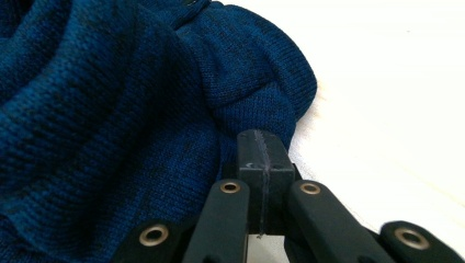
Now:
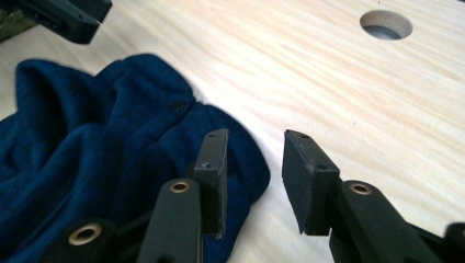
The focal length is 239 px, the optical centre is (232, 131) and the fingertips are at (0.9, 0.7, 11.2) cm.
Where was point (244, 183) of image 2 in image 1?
[286, 92]
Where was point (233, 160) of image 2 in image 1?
[269, 66]
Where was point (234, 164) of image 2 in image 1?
[272, 70]
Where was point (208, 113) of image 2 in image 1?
[231, 12]
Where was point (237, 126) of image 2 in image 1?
[269, 25]
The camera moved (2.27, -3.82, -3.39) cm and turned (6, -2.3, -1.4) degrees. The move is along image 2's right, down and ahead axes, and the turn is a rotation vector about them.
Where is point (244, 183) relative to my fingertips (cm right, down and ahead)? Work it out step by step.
Match in image 1: (286, 92)
Lens distortion: small
Without the rotation = (286, 92) rotated by (-6, 2.3, 1.4) degrees = (296, 119)
Parallax in y = 119 - 183 = -64 px
Pixels from centre = 119 - 131 = -12 px
Depth = (focal length · move down - pixels from centre · move ahead) / parallax = (239 · (-3.82) - (-12) · (-3.39)) / (-64) = (-912.98 - 40.68) / (-64) = -953.66 / (-64) = 14.9 cm
Right of the camera = (x - centre x) · depth / focal length = (244 - 232) · 14.9 / 239 = 0.7 cm
Down from the camera = (y - centre y) · depth / focal length = (183 - 131) · 14.9 / 239 = 3.2 cm
From the fingertips = (right, down, depth) - fingertips = (0.7, 3.2, 14.9) - (0.9, 0.7, 11.2) = (-0.2, 2.5, 3.7) cm
Between the fingers? no
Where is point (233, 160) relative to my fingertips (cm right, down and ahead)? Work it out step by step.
Match in image 1: (269, 66)
Lens distortion: small
Without the rotation = (269, 66) rotated by (-6, 2.3, 1.4) degrees = (279, 93)
Parallax in y = 93 - 160 = -67 px
Pixels from centre = 93 - 131 = -38 px
Depth = (focal length · move down - pixels from centre · move ahead) / parallax = (239 · (-3.82) - (-38) · (-3.39)) / (-67) = (-912.98 - 128.82) / (-67) = -1041.8 / (-67) = 15.5 cm
Right of the camera = (x - centre x) · depth / focal length = (233 - 232) · 15.5 / 239 = 0.1 cm
Down from the camera = (y - centre y) · depth / focal length = (160 - 131) · 15.5 / 239 = 1.9 cm
From the fingertips = (right, down, depth) - fingertips = (0.1, 1.9, 15.5) - (0.9, 0.7, 11.2) = (-0.8, 1.2, 4.3) cm
Between the fingers? no
